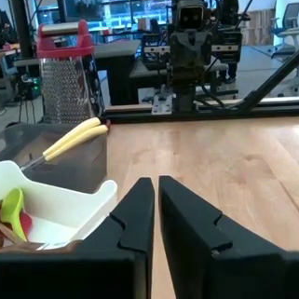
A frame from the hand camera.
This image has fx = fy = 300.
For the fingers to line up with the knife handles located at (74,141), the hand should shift nine centimetres left.
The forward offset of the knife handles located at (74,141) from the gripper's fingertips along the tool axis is thirty-seven centimetres.
